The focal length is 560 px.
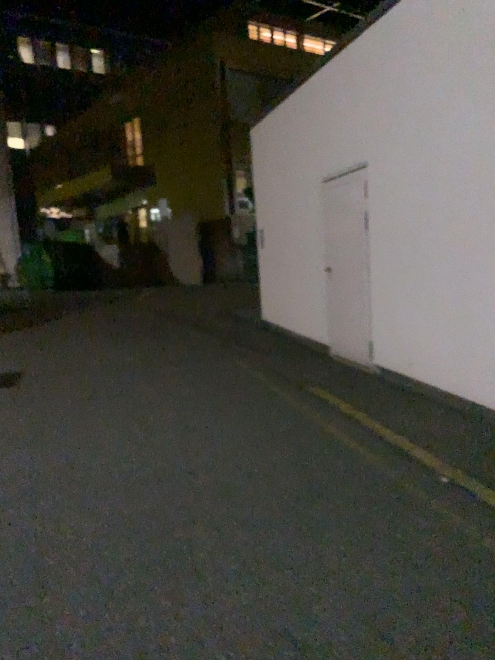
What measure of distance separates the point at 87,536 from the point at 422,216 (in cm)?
345

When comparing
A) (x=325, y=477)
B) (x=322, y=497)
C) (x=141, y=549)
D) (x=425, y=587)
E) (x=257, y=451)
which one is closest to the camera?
(x=425, y=587)

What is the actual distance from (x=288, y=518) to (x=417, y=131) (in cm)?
329

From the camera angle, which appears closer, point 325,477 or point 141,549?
point 141,549

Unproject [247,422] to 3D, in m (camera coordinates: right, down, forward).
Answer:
(0.01, 0.80, 4.45)

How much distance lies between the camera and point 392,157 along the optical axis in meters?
4.97

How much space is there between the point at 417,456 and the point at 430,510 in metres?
0.71

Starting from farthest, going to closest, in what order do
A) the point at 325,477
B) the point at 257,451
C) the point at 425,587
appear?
the point at 257,451, the point at 325,477, the point at 425,587

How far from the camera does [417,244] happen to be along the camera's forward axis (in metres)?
4.66

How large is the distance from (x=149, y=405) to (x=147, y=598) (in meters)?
2.78

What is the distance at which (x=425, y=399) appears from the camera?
469 centimetres

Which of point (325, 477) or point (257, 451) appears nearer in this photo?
point (325, 477)

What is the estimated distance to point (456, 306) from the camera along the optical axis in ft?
14.0

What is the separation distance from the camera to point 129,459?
373 cm

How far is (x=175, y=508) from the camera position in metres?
3.03

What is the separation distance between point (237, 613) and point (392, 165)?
13.2ft

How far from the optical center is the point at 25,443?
412 centimetres

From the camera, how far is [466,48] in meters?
3.88

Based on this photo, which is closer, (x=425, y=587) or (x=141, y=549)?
(x=425, y=587)

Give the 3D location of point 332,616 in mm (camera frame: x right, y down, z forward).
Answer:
(330, 1123, 2125)

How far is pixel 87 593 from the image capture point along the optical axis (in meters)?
2.31

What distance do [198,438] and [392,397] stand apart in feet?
5.96

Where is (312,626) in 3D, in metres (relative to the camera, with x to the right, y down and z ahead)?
(0.24, 1.13, 2.07)
